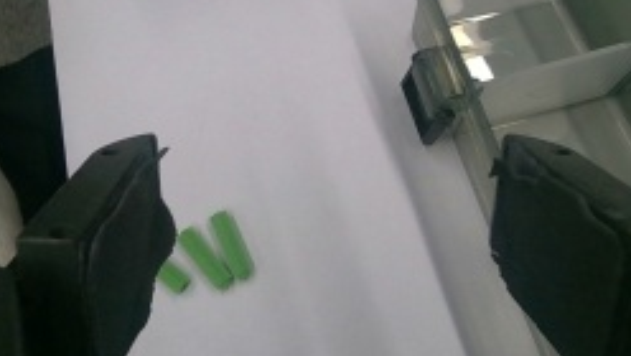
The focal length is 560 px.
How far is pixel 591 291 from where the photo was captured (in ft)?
0.251

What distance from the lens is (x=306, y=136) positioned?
0.214 m

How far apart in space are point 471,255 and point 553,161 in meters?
0.116

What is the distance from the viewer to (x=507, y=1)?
0.222 m

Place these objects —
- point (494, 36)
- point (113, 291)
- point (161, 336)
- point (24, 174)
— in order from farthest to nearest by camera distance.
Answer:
point (24, 174)
point (494, 36)
point (161, 336)
point (113, 291)

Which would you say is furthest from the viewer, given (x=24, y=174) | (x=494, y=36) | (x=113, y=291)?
(x=24, y=174)

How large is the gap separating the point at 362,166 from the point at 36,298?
0.502 ft

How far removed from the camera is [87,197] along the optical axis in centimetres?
7.4

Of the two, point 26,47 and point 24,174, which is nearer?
point 24,174

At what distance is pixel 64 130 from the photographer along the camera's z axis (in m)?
0.218

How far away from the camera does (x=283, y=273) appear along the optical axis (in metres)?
0.198

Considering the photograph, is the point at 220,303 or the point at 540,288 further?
the point at 220,303

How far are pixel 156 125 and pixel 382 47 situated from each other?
0.319 ft

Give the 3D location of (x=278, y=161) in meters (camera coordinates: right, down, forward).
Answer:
(-0.014, -0.007, 0.211)

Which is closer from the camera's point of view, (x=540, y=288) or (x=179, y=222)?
(x=540, y=288)

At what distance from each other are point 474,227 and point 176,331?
11.0 cm

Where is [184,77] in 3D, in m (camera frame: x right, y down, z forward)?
(-0.054, -0.042, 0.224)

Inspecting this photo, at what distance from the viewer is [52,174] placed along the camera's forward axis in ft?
0.963

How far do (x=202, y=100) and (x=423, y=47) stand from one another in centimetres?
8.9

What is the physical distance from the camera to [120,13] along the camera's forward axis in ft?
0.770

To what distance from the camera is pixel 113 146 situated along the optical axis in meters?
0.090

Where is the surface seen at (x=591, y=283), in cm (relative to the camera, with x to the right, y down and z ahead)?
(3.6, 1.4, 7.6)

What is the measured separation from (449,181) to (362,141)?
35 millimetres
